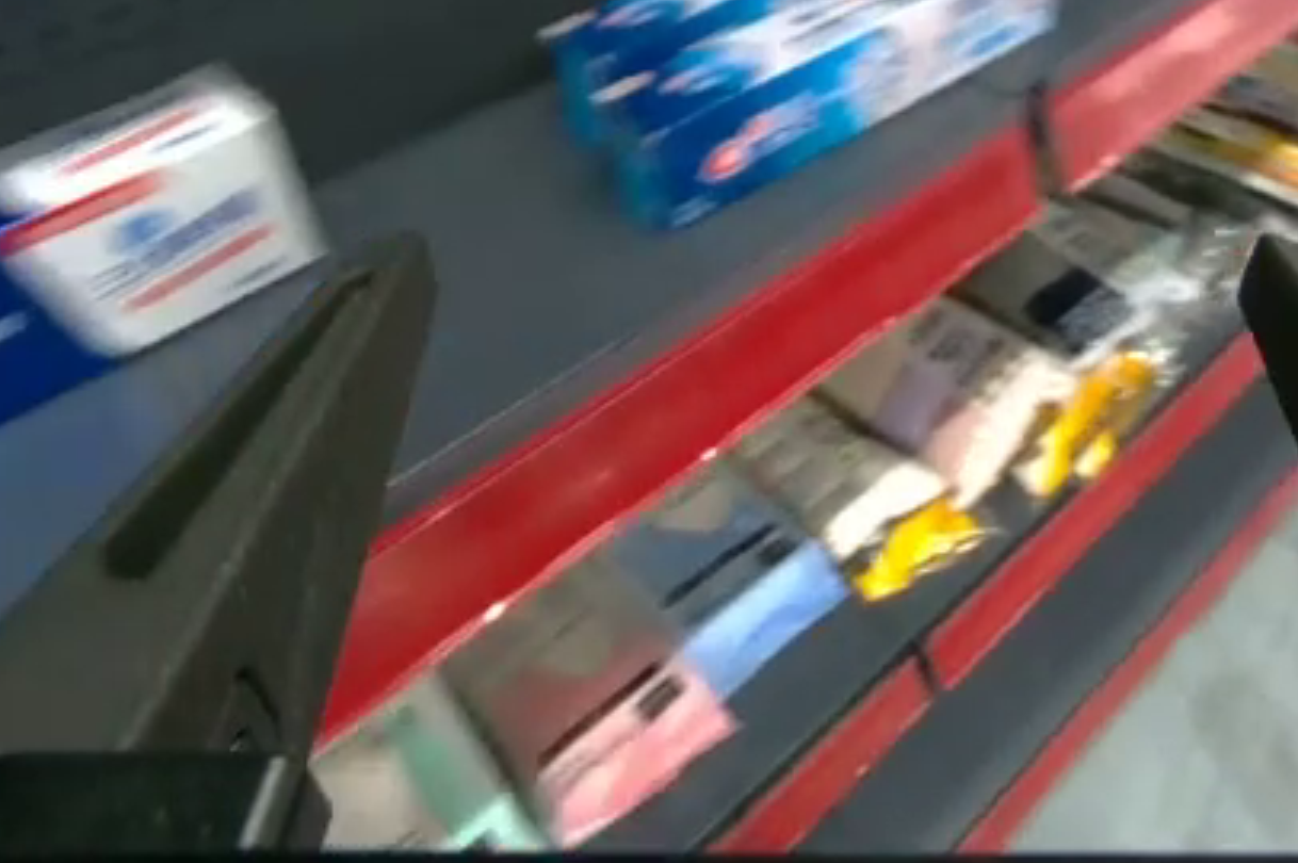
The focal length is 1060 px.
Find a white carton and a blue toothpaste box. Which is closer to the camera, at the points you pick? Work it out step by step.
White carton: at (151, 196), depth ~ 30.7 cm
Blue toothpaste box: at (743, 580), depth ~ 68.3 cm
Comparison: 30.7 < 68.3
Answer: white carton
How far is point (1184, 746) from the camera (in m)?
1.166
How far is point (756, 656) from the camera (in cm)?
67.9
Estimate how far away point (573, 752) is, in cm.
60.8
